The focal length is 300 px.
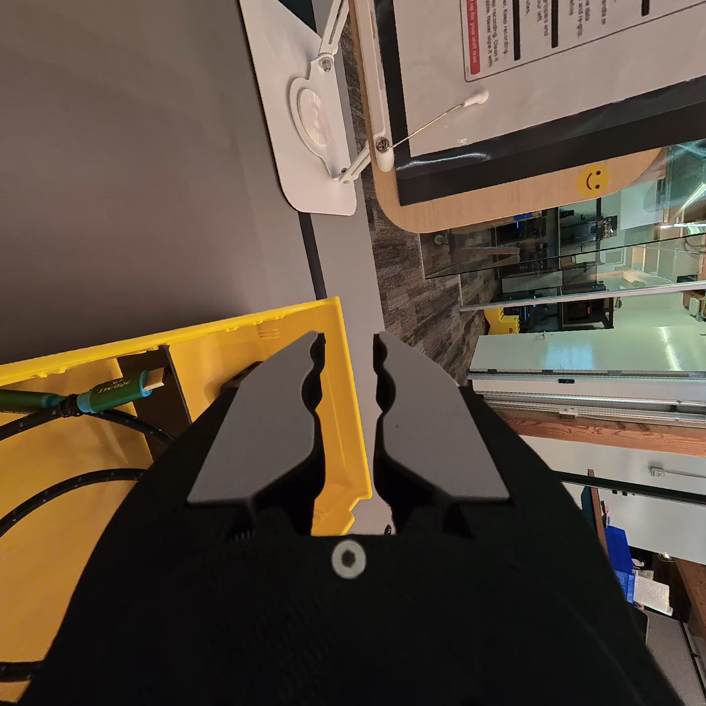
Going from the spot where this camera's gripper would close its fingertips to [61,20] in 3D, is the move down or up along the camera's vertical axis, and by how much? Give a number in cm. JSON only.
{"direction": "up", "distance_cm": 20.8}

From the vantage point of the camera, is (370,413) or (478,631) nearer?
(478,631)

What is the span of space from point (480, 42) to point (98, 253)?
0.336m

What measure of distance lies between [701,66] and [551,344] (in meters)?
4.584

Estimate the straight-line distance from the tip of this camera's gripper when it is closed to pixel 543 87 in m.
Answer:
0.277

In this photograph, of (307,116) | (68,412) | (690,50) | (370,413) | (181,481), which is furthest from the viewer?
(370,413)

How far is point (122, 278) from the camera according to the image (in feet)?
0.717

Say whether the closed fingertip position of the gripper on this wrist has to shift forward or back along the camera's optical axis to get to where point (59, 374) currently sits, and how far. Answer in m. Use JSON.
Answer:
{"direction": "forward", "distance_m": 0.043}

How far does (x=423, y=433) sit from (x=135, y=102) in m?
0.317

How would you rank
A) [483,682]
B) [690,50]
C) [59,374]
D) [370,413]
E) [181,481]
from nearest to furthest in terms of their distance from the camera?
1. [483,682]
2. [181,481]
3. [59,374]
4. [690,50]
5. [370,413]

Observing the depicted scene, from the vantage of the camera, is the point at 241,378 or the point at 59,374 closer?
the point at 59,374

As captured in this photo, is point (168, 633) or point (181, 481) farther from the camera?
point (181, 481)

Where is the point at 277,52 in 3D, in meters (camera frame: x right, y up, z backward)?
(-0.086, 0.341, -0.337)

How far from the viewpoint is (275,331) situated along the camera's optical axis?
30.8cm

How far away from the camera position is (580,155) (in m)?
0.249

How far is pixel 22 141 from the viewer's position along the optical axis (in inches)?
6.97

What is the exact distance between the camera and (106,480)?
0.167 meters

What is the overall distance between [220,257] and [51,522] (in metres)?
0.229

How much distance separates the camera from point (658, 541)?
4062 mm

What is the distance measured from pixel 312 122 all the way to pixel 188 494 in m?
0.448

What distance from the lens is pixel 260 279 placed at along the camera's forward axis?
12.67 inches

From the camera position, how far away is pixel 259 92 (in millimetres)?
321

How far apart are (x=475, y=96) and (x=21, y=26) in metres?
0.307

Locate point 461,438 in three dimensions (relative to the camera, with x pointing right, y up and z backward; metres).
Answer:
(0.028, -0.022, -0.078)

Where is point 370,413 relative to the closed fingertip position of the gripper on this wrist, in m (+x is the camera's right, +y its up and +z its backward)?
(0.032, -0.112, -0.372)

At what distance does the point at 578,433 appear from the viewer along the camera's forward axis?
7.880 ft

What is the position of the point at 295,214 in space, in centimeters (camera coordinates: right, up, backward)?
(-7.1, 17.1, -36.6)
